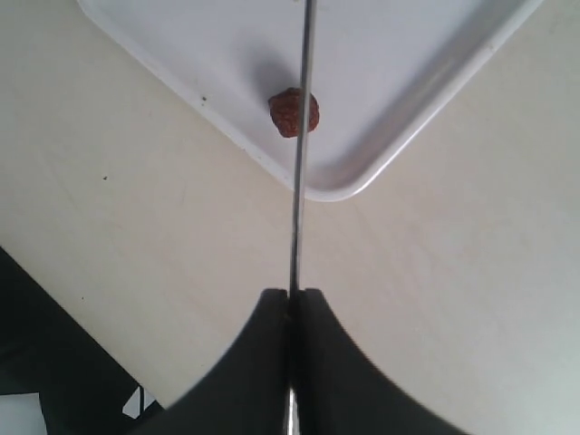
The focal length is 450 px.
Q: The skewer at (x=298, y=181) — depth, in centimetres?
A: 24.2 cm
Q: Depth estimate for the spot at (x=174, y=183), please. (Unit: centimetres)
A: 25.8 cm
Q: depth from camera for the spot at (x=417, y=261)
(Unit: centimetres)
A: 25.1 cm
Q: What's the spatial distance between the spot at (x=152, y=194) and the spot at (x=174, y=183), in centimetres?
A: 1.5 cm
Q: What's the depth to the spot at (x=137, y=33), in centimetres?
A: 23.8 cm
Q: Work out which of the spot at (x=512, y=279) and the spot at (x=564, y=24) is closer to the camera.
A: The spot at (x=564, y=24)
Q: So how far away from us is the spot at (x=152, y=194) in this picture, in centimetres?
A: 26.2 cm
